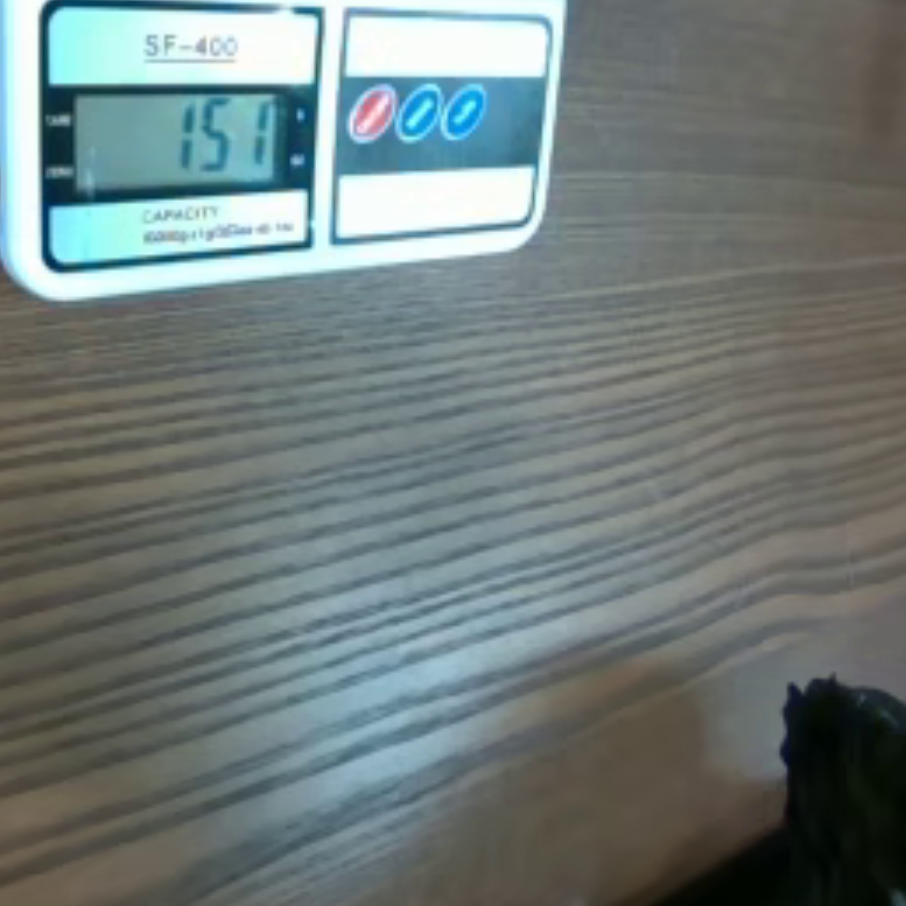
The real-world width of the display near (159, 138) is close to 1.9 cm.
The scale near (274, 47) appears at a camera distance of 25.1 cm.
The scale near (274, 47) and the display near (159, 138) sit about 3.4 cm from each other.
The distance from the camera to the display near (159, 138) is 24.1 cm.
